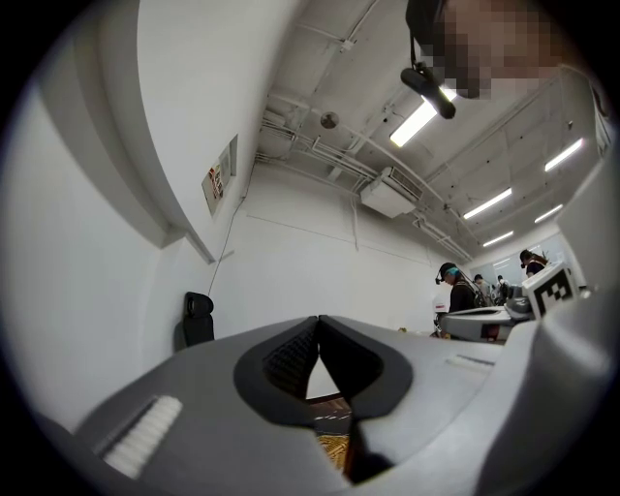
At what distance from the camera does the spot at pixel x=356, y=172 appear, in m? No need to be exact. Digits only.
2.1
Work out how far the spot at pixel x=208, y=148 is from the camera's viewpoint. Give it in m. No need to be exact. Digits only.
0.6
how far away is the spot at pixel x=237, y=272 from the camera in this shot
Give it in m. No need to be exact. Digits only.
1.4
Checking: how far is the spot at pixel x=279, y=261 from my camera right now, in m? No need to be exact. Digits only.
1.6
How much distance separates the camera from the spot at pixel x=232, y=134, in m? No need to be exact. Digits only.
0.8
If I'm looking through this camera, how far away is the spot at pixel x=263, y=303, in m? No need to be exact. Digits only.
1.4
